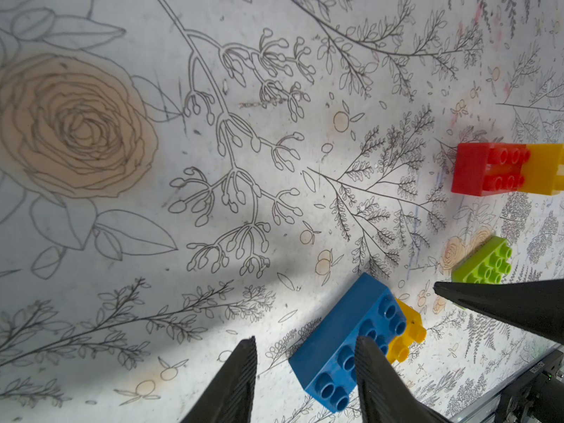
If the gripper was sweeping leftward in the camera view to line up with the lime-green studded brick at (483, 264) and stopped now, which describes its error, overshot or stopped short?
Overshot.
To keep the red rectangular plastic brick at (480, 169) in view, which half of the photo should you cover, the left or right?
Left.
